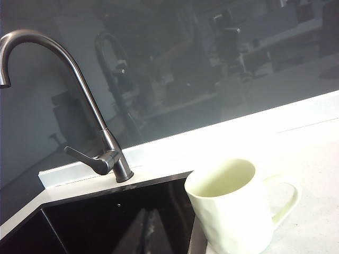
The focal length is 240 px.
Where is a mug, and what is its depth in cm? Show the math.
Location: (233, 204)
Edges: (200, 223), (297, 182)
Apparent span = √((297 − 200)² + (223 − 182)²) = 105 px
Physical span ≈ 11.9 cm
Depth = focal length × physical span / apparent span = 240 × 11.9 / 105 = 27.2 cm
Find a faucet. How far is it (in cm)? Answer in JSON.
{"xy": [111, 142], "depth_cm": 60.5}
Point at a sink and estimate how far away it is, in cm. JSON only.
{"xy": [106, 217], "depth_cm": 56.5}
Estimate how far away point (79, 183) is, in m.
0.728
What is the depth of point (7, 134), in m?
0.760
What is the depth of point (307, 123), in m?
0.537
